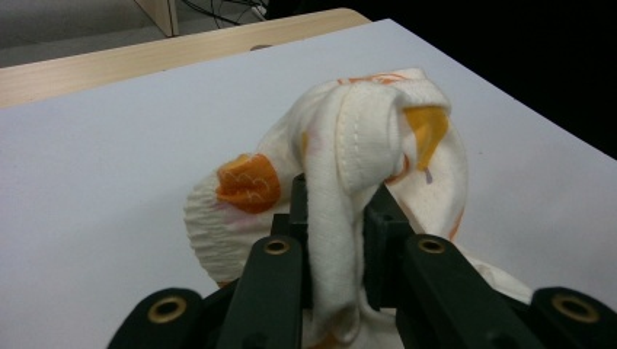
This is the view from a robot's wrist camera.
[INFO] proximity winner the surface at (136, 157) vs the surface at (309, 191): the surface at (309, 191)
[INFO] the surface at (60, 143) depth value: 26.6 cm
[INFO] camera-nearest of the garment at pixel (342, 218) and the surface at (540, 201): the garment at pixel (342, 218)
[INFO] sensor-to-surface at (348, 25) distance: 56.1 cm
